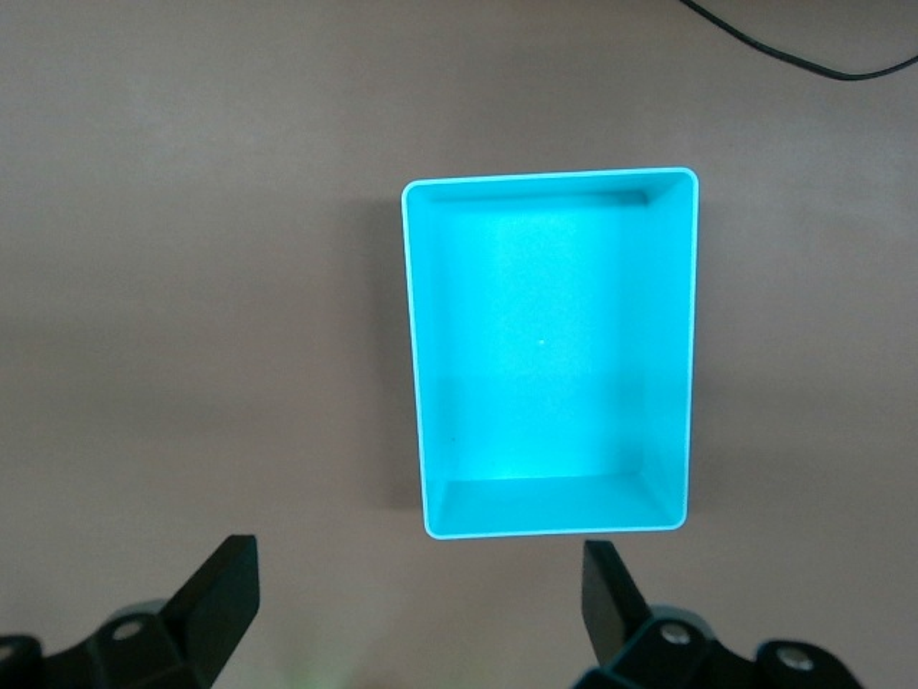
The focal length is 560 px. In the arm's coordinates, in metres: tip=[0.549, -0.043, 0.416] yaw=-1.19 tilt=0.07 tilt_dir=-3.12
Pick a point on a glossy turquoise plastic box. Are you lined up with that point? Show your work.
Glossy turquoise plastic box: pixel (552, 280)
Going straight down, the gripper lands at: (458, 330)
Gap right in the picture: about 0.097 m
Gap up in the picture: about 0.051 m
Picture right, in the arm's axes = (cos(yaw), sin(yaw)) = (cos(-1.19), sin(-1.19)) = (0.372, -0.928)
Picture up, in the arm's axes = (-sin(yaw), cos(yaw)) = (0.928, 0.372)
Move = gap right * picture right + gap up * picture up = 0.097 * (0.372, -0.928) + 0.051 * (0.928, 0.372) = (0.083, -0.071) m
New position = tip + move = (0.549, -0.043) + (0.083, -0.071) = (0.632, -0.114) m
Length of the move = sqrt(0.083^2 + (-0.071)^2) = 0.109 m
Lined up (within 0.02 m)? 0.109 >= 0.02, so no
